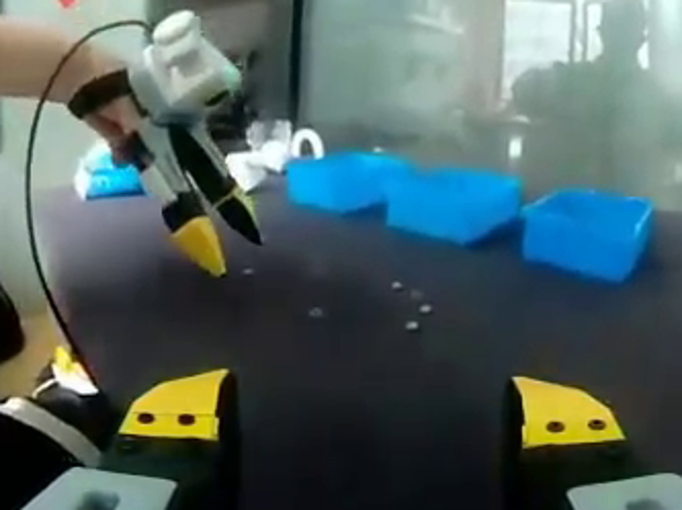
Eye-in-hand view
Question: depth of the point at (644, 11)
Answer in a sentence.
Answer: It's 0.481 m away.

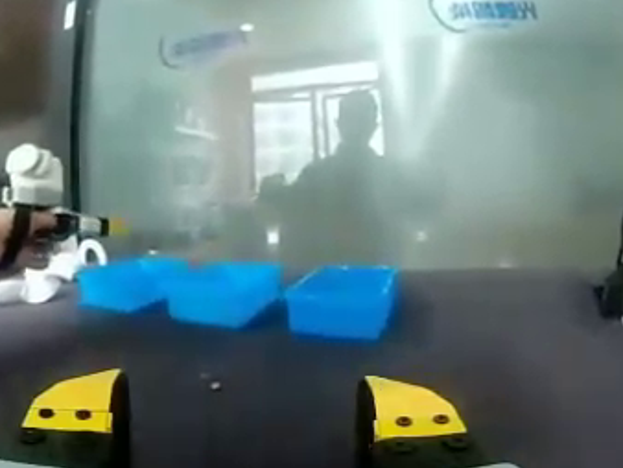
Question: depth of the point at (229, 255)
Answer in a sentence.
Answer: It's 0.869 m away.

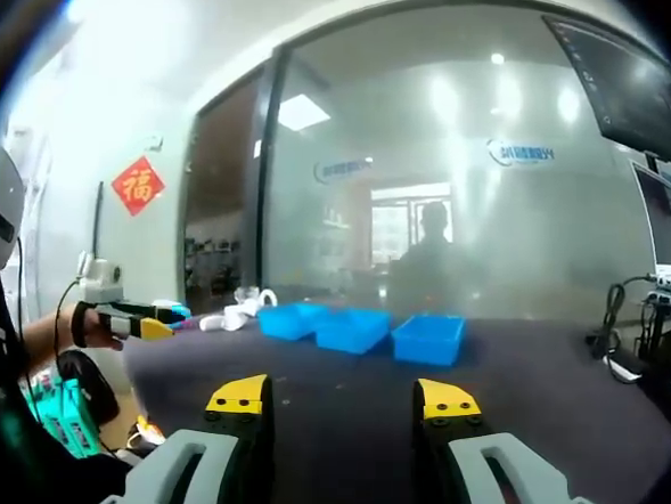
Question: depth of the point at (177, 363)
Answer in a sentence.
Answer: It's 0.333 m away.

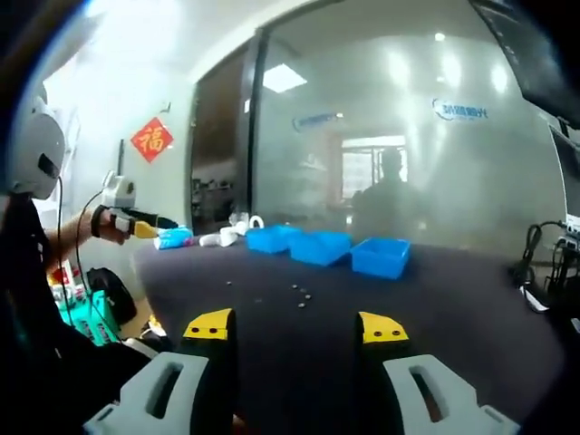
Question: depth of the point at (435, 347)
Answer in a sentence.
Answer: It's 0.142 m away.

